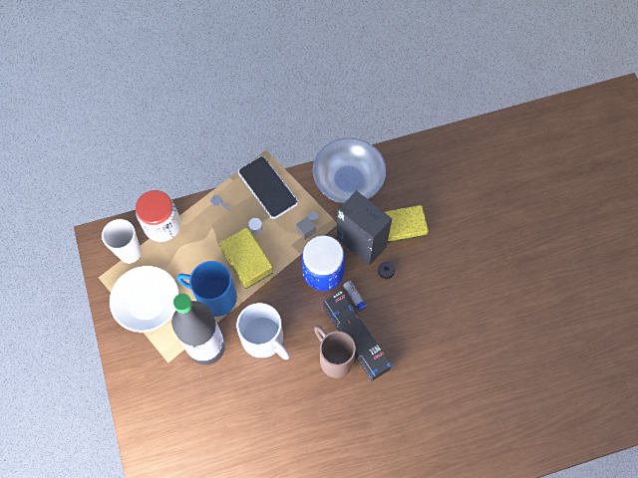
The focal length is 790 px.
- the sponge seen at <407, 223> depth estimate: 168 cm.
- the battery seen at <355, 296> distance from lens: 163 cm.
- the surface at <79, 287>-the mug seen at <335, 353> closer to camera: The mug seen at <335, 353>.
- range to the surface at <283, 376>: 158 cm.
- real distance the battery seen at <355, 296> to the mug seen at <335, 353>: 12 cm.
